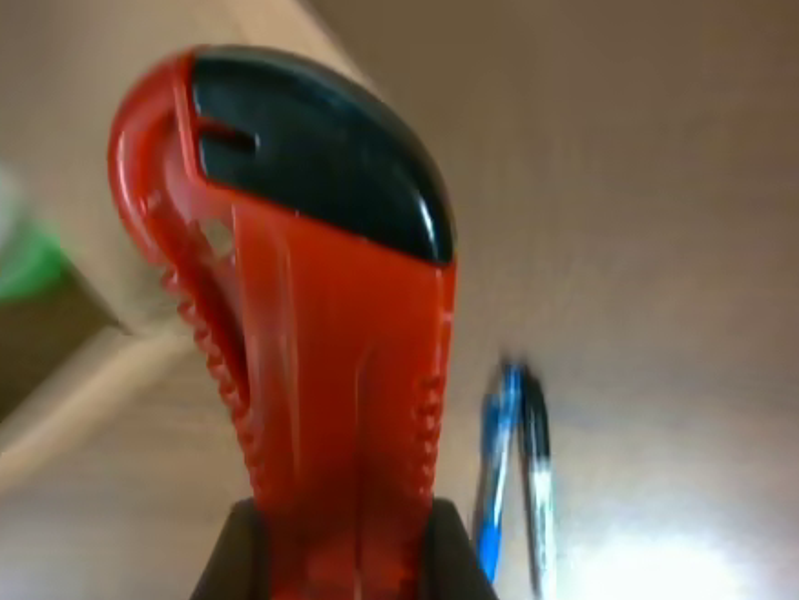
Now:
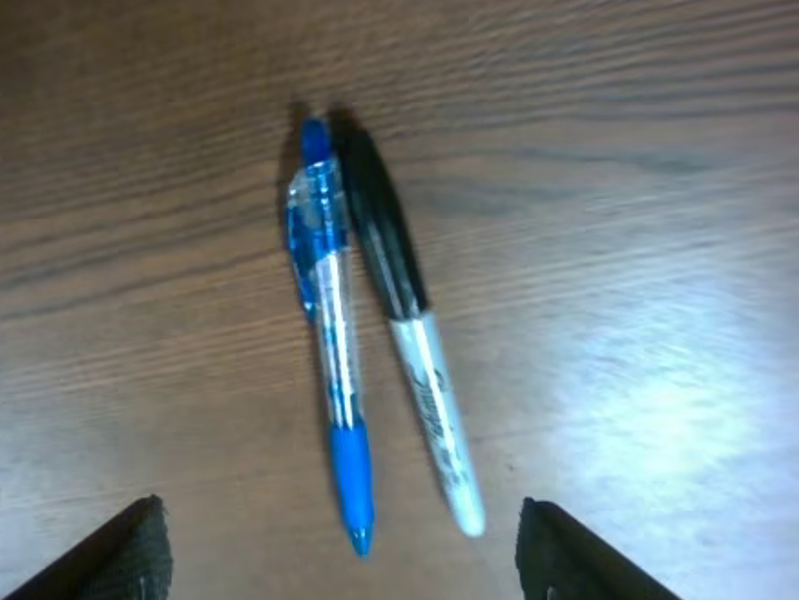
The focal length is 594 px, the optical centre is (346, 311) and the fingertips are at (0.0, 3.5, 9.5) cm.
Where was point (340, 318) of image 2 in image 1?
[503, 465]
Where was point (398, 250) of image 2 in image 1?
[543, 435]
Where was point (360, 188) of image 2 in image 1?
[530, 400]
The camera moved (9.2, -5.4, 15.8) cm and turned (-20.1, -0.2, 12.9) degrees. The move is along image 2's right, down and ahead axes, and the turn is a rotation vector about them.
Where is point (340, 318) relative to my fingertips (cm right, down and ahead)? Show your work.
Match in image 1: (503, 465)
Lens distortion: small
Without the rotation = (503, 465) rotated by (20.1, 0.2, -12.9) degrees = (509, 216)
Parallax in x = 509 - 340 = 169 px
Pixels from centre = 509 - 346 = 163 px
Depth = (focal length × move right - pixels from centre × move ahead) / parallax = (594 × 9.2 - 163 × 15.8) / 169 = (5464.8 - 2575.4) / 169 = 2889.4 / 169 = 17.1 cm
Right of the camera = (x - centre x) × depth / focal length = (340 - 346) × 17.1 / 594 = -0.2 cm
Down from the camera = (y - centre y) × depth / focal length = (318 - 311) × 17.1 / 594 = 0.2 cm
From the fingertips = (right, down, depth) - fingertips = (-0.2, 0.2, 17.1) - (0.0, 3.5, 9.5) = (-0.2, -3.3, 7.6) cm
Between the fingers? no
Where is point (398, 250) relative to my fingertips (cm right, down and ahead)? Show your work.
Match in image 1: (543, 435)
Lens distortion: small
Without the rotation = (543, 435) rotated by (20.1, 0.2, -12.9) degrees = (545, 178)
Parallax in x = 545 - 398 = 147 px
Pixels from centre = 545 - 346 = 199 px
Depth = (focal length × move right - pixels from centre × move ahead) / parallax = (594 × 9.2 - 199 × 15.8) / 147 = (5464.8 - 3144.2) / 147 = 2320.6 / 147 = 15.8 cm
Right of the camera = (x - centre x) × depth / focal length = (398 - 346) × 15.8 / 594 = 1.4 cm
Down from the camera = (y - centre y) × depth / focal length = (250 - 311) × 15.8 / 594 = -1.6 cm
From the fingertips = (right, down, depth) - fingertips = (1.4, -1.6, 15.8) - (0.0, 3.5, 9.5) = (1.4, -5.1, 6.3) cm
Between the fingers? no
